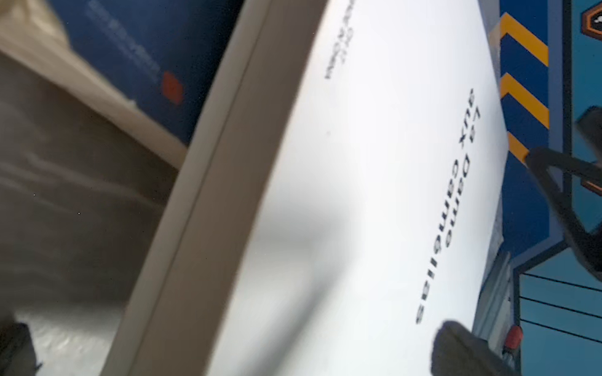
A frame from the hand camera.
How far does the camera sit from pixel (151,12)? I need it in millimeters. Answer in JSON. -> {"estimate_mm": 81}
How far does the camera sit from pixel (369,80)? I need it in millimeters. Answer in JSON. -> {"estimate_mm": 112}
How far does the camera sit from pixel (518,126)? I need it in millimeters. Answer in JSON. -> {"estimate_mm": 665}
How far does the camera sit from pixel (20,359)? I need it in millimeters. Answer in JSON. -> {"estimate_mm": 87}
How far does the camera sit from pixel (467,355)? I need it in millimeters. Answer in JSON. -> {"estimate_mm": 96}
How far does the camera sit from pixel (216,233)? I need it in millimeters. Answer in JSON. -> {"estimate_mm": 85}
